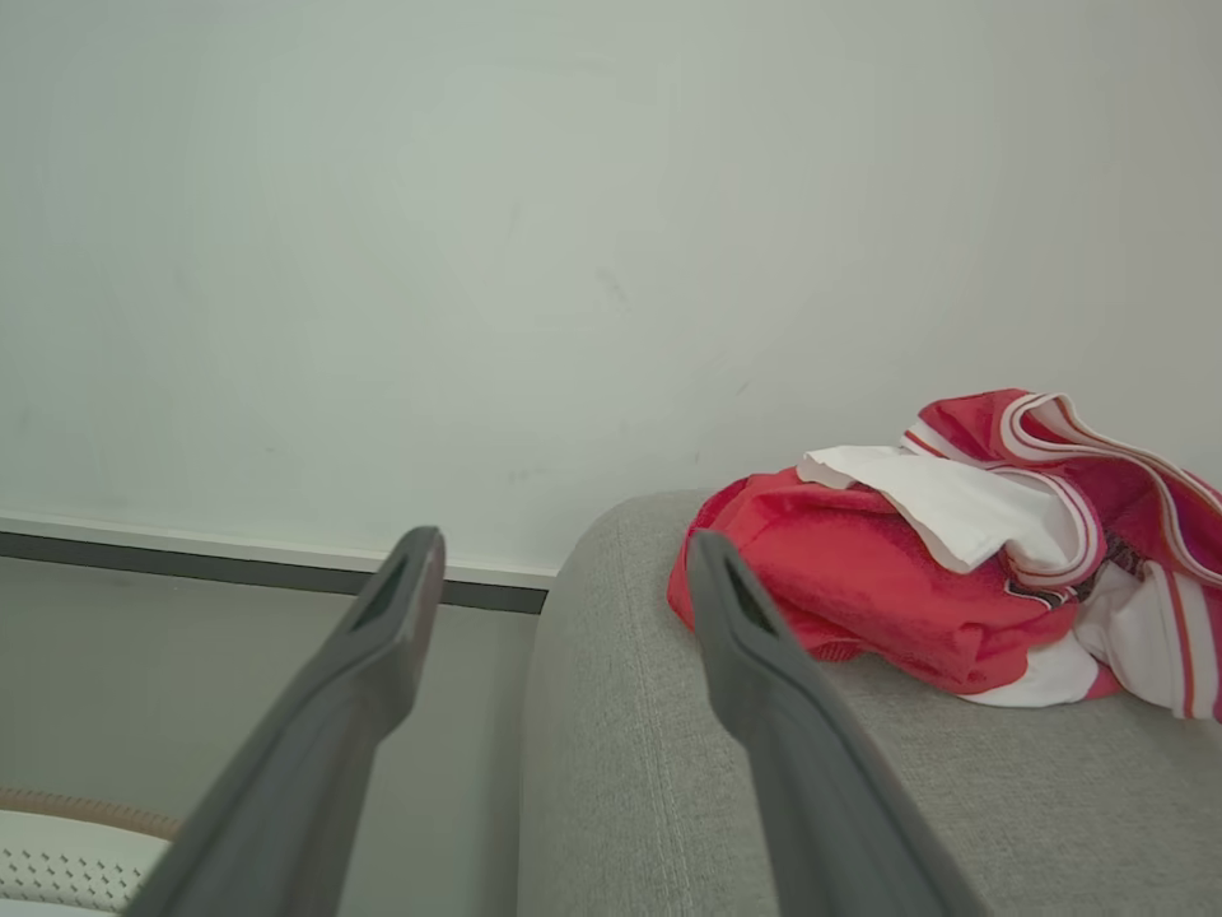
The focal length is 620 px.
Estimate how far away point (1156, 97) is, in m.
0.538
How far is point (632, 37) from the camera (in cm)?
52.0
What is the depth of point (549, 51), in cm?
52.5
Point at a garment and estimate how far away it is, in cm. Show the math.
Pixel: (1053, 575)
Endpoints: (1017, 704), (1040, 394)
Apparent span = sqrt((1040 - 1017)^2 + (704 - 394)^2) = 311 px
Actual span: about 14.7 cm
Depth = focal length * actual span / apparent span = 620 * 14.7 / 311 = 29.3 cm
